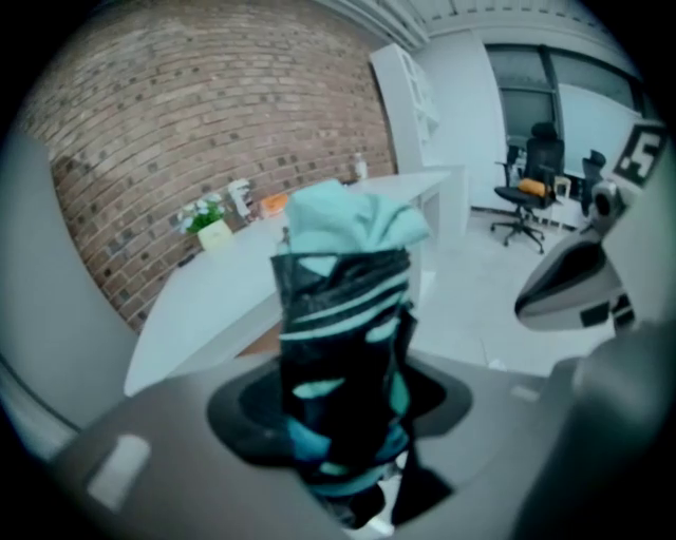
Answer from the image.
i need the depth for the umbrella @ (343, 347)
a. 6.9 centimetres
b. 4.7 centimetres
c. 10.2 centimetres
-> a. 6.9 centimetres
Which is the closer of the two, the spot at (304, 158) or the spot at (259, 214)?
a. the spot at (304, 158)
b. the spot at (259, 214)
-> b. the spot at (259, 214)
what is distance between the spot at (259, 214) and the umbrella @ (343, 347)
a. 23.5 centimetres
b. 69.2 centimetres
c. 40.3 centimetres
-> b. 69.2 centimetres
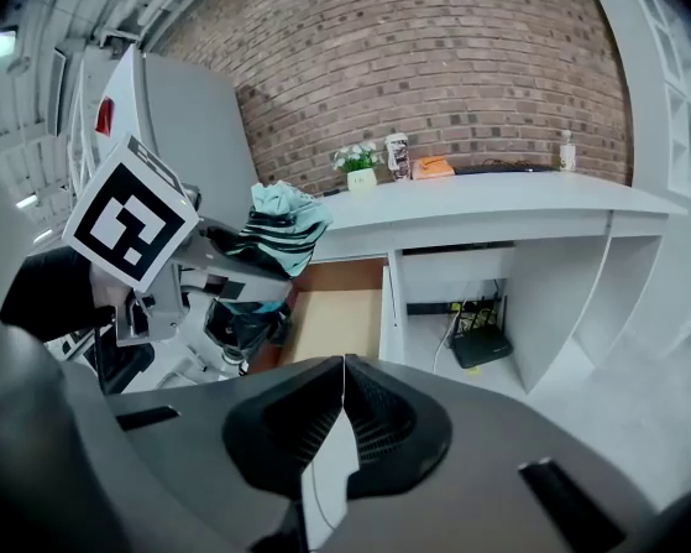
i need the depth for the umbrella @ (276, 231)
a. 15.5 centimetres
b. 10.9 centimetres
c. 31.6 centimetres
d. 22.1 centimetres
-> a. 15.5 centimetres
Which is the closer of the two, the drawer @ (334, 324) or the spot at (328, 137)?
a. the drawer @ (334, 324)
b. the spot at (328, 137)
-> a. the drawer @ (334, 324)
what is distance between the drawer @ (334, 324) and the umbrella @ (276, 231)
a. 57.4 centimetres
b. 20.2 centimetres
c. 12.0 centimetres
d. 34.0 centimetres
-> d. 34.0 centimetres
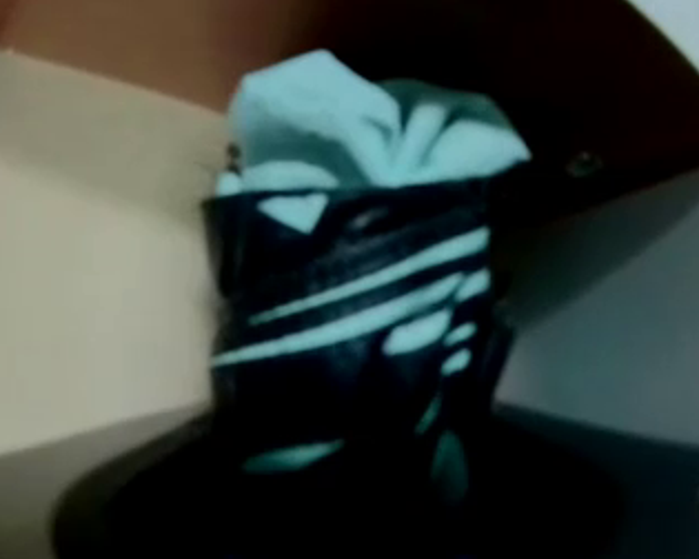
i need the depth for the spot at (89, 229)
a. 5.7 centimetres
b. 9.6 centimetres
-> b. 9.6 centimetres
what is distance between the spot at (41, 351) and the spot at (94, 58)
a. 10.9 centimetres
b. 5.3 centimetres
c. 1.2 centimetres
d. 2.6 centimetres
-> a. 10.9 centimetres
